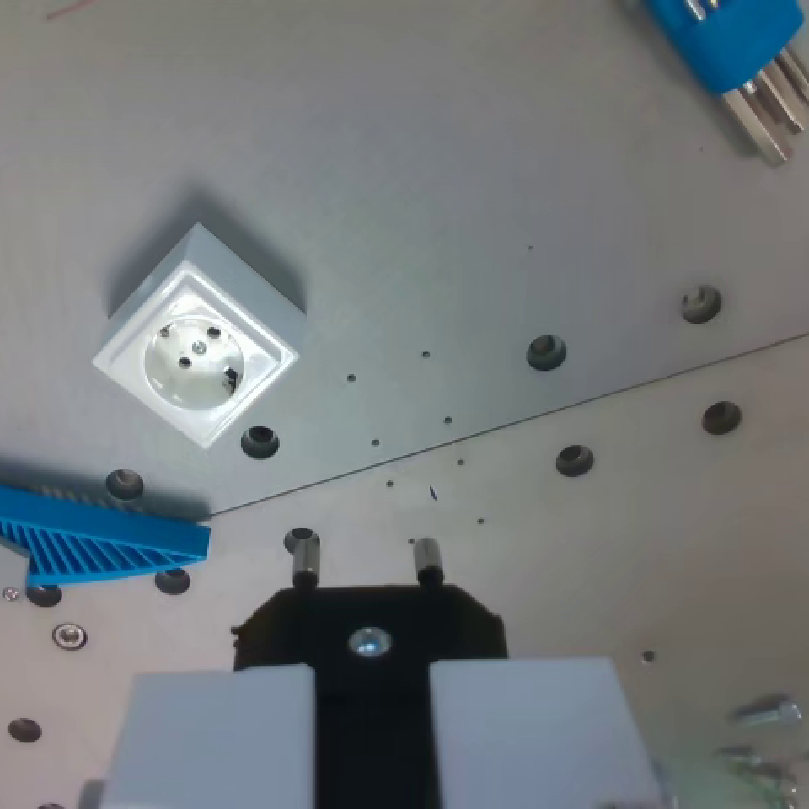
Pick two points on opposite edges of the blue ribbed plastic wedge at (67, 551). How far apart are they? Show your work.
Real size ≈ 3.8 cm
Opposite edges: (61, 583), (77, 502)
Apparent size = sqrt((77 - 61)^2 + (583 - 502)^2) = 83 px
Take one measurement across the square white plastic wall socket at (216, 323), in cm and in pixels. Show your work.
Real size ≈ 7.3 cm
Opposite edges: (147, 404), (259, 275)
Apparent size = sqrt((259 - 147)^2 + (404 - 275)^2) = 171 px
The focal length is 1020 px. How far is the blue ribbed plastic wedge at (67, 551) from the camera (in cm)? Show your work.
Distance = focal length * real size / apparent size = 1020 * 3.8 / 83 = 46.7 cm
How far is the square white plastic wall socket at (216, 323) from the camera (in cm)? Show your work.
Distance = focal length * real size / apparent size = 1020 * 7.3 / 171 = 43.5 cm
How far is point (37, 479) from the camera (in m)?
0.496
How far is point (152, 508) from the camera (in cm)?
50.6
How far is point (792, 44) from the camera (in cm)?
40.2
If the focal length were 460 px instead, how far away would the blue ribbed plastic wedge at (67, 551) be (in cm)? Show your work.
Distance = focal length * real size / apparent size = 460 * 3.8 / 83 = 21.1 cm
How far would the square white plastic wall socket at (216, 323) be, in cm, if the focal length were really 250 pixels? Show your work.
Distance = focal length * real size / apparent size = 250 * 7.3 / 171 = 10.7 cm
